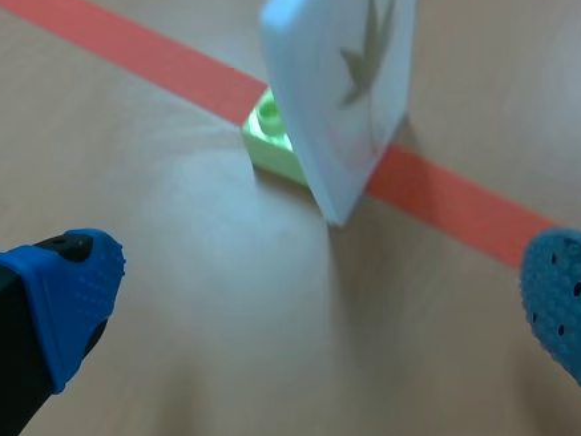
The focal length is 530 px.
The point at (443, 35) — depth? 0.197 m
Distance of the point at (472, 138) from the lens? 0.179 m
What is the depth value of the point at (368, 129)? 0.151 m
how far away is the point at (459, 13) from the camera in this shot 0.200 m
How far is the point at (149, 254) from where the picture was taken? 0.173 m
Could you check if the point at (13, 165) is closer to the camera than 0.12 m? nope
